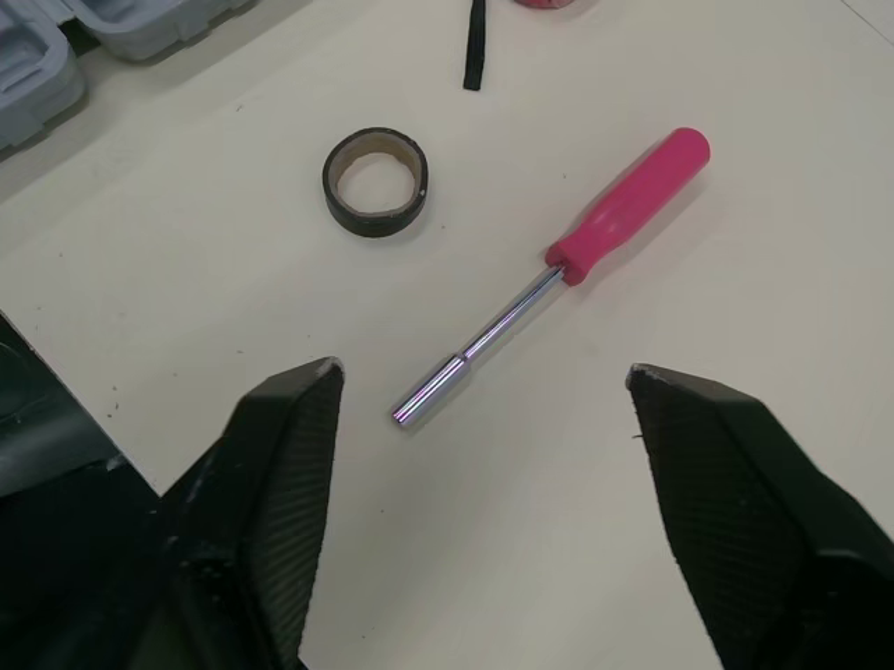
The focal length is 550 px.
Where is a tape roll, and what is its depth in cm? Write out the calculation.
Pixel: (373, 140)
Edges: (323, 182), (428, 182)
Size in the image = 428 - 323 = 105 px
Real size: about 4.0 cm
Distance = focal length * real size / size in the image = 550 * 4.0 / 105 = 21.0 cm
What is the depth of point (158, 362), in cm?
19.4
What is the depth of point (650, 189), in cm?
22.3
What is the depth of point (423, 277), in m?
0.216
